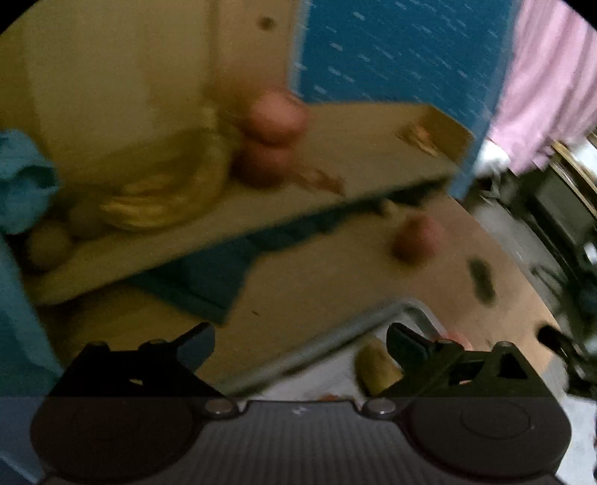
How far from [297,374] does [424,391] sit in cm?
21.3

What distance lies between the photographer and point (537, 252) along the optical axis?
5.067 feet

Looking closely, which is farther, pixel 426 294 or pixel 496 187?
pixel 496 187

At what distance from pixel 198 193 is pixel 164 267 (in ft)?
0.281

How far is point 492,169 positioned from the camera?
4.830 ft

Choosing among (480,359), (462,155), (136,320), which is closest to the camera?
(480,359)

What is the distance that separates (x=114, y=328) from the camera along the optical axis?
10.08 inches

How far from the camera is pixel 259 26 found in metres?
0.219

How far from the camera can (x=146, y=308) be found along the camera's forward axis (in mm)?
278

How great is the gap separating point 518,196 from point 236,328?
2.280 metres

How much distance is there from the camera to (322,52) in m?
0.279

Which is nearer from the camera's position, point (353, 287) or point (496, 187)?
point (353, 287)

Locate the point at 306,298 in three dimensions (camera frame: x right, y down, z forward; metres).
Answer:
(0.006, 0.046, 0.316)

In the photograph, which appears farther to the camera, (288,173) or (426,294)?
(426,294)

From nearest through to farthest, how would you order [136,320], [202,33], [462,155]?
[202,33], [136,320], [462,155]

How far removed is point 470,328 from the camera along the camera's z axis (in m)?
0.310

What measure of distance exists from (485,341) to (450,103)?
0.433m

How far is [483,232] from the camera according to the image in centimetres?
42.9

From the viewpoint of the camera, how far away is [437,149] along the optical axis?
44.9 cm

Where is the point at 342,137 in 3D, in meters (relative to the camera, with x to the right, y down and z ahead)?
(0.062, -0.183, 0.392)

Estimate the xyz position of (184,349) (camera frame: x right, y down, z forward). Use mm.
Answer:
(-47, 37, 102)

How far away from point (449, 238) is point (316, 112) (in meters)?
0.281

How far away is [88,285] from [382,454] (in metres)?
0.296
